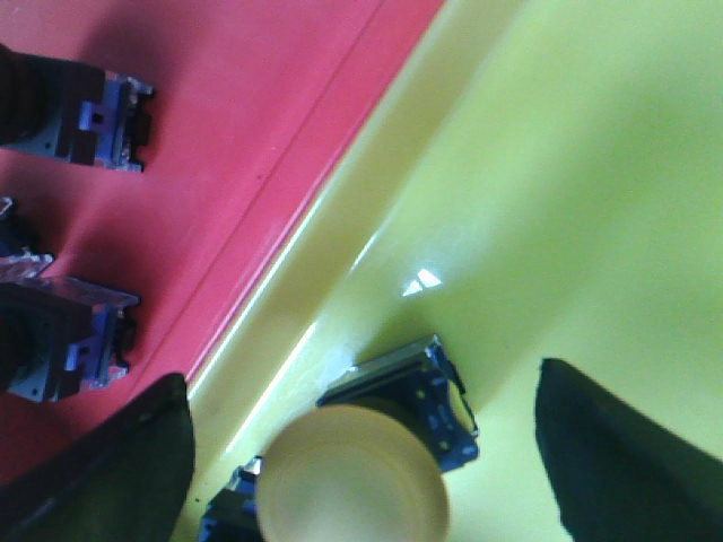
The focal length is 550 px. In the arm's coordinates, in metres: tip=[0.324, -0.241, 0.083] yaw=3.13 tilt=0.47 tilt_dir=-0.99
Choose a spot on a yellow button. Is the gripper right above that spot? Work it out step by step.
Yellow button: pixel (356, 480)
Spot straight below the gripper: (368, 409)
Offset right in the picture ≈ 0.004 m
Offset up in the picture ≈ -0.007 m
Picture right, in the arm's axes = (cos(yaw), sin(yaw)) = (cos(3.13), sin(3.13)) = (-1.000, 0.012)
Picture up, in the arm's axes = (-sin(yaw), cos(yaw)) = (-0.012, -1.000)
Move = offset right × picture right + offset up × picture up = 0.004 × (-1.000, 0.012) + (-0.007) × (-0.012, -1.000) = (-0.004, 0.007) m
Target = tip + move = (0.324, -0.241) + (-0.004, 0.007) = (0.320, -0.234) m
Length of the move = √((-0.004)² + 0.007²) = 0.008 m
Lined up (within 0.02 m)? 0.008 < 0.02, so yes
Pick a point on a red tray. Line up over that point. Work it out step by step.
Red tray: pixel (238, 102)
Spot straight below the gripper: (368, 409)
Offset right in the picture ≈ -0.054 m
Offset up in the picture ≈ 0.085 m
Picture right, in the arm's axes = (cos(yaw), sin(yaw)) = (cos(3.13), sin(3.13)) = (-1.000, 0.012)
Picture up, in the arm's axes = (-sin(yaw), cos(yaw)) = (-0.012, -1.000)
Move = offset right × picture right + offset up × picture up = -0.054 × (-1.000, 0.012) + 0.085 × (-0.012, -1.000) = (0.053, -0.086) m
Target = tip + move = (0.324, -0.241) + (0.053, -0.086) = (0.377, -0.327) m
Length of the move = √(0.053² + (-0.086)²) = 0.101 m
Lined up before moving (within 0.02 m)? 0.101 ≥ 0.02, so no
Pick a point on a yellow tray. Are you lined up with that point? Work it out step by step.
Yellow tray: pixel (565, 192)
Spot straight below the gripper: (368, 409)
Offset right in the picture ≈ 0.045 m
Offset up in the picture ≈ 0.050 m
Picture right, in the arm's axes = (cos(yaw), sin(yaw)) = (cos(3.13), sin(3.13)) = (-1.000, 0.012)
Picture up, in the arm's axes = (-sin(yaw), cos(yaw)) = (-0.012, -1.000)
Move = offset right × picture right + offset up × picture up = 0.045 × (-1.000, 0.012) + 0.050 × (-0.012, -1.000) = (-0.046, -0.049) m
Target = tip + move = (0.324, -0.241) + (-0.046, -0.049) = (0.278, -0.290) m
Length of the move = √((-0.046)² + (-0.049)²) = 0.067 m
Lined up (within 0.02 m)? 0.067 ≥ 0.02, so no
